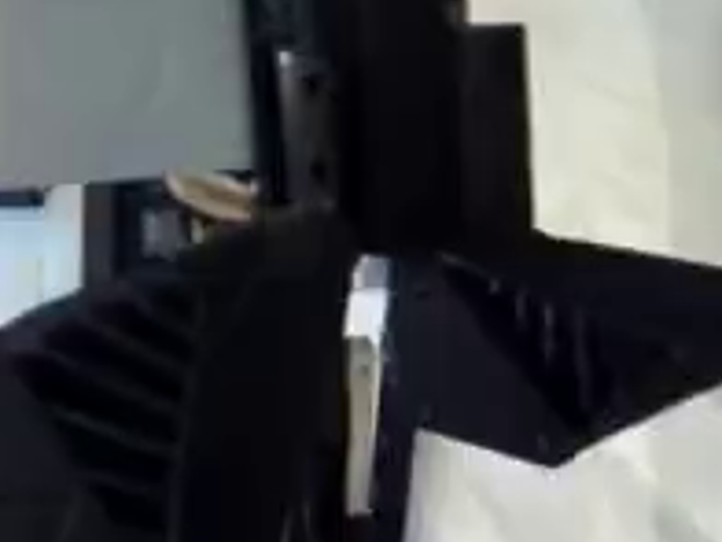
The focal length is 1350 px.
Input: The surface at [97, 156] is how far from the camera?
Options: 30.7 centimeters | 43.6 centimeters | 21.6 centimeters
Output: 30.7 centimeters
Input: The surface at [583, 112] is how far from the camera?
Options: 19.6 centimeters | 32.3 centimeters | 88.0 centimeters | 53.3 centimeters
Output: 53.3 centimeters
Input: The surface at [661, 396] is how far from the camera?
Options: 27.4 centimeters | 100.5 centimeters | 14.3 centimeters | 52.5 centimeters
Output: 27.4 centimeters
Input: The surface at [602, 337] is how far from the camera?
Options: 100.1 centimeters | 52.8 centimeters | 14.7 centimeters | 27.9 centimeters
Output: 27.9 centimeters
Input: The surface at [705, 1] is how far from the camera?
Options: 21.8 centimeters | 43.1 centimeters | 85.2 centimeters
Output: 43.1 centimeters
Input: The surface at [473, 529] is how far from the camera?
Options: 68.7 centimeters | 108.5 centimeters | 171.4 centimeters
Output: 68.7 centimeters
